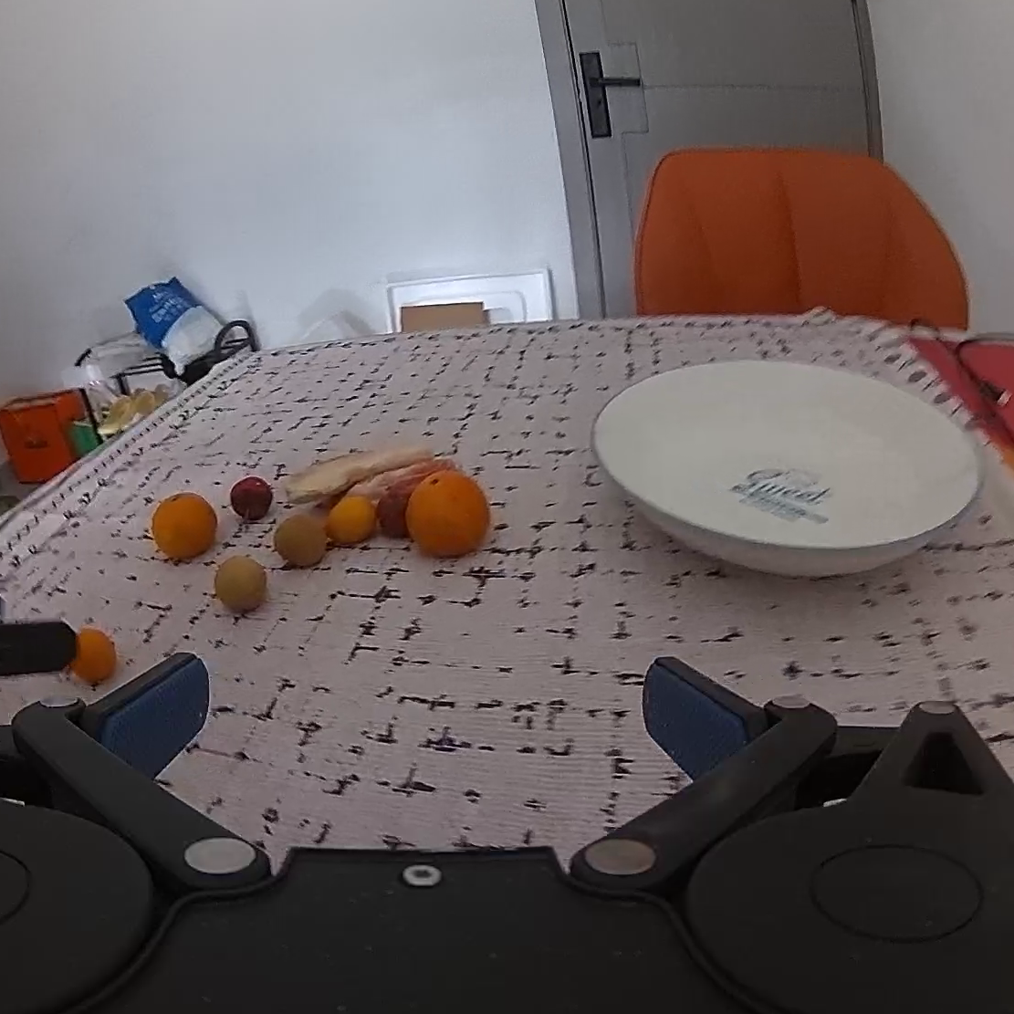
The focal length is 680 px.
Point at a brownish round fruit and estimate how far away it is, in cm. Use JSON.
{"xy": [298, 534], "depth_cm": 34.2}
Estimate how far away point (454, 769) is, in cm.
21.9
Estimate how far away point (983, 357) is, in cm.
44.2
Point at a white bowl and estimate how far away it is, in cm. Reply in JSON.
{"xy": [779, 468], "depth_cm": 33.6}
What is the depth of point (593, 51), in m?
1.432
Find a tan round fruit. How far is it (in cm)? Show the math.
Location: (237, 580)
Edge pixels: (240, 556), (240, 612)
Size in the image = 612 - 556 = 56 px
Physical size ~ 2.7 cm
Distance from the camera = focal length * physical size / size in the image = 680 * 2.7 / 56 = 32.8 cm
